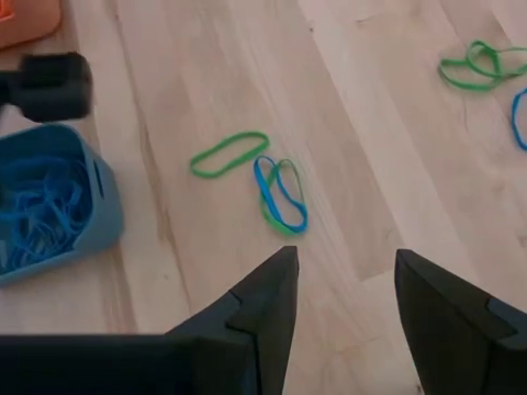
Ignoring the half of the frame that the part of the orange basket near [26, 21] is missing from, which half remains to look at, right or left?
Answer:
left
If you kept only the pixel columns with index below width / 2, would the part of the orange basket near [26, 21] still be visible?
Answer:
yes
